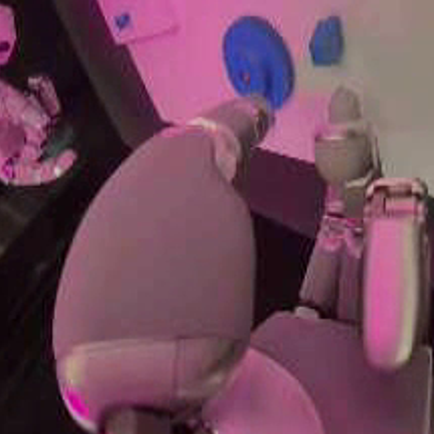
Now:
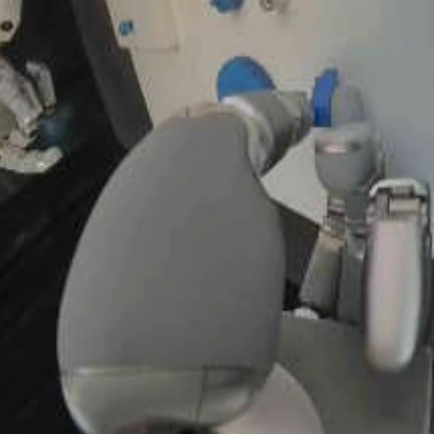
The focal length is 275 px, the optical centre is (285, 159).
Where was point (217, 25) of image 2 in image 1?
out of view
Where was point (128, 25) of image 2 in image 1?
[123, 17]
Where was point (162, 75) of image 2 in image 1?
[164, 60]
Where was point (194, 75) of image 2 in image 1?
[197, 50]
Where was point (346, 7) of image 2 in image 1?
out of view
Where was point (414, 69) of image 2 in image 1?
out of view
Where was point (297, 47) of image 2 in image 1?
out of view
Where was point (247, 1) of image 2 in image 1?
out of view
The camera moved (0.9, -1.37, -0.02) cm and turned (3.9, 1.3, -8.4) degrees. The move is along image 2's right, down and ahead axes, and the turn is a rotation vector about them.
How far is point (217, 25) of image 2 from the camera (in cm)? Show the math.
Match in image 1: out of view, so can't triangulate
Depth by eye: about 19.0 cm
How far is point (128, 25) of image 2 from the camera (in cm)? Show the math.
Match in image 1: (123, 17)
Lens distortion: too large to triangulate
Depth by eye: about 25.1 cm
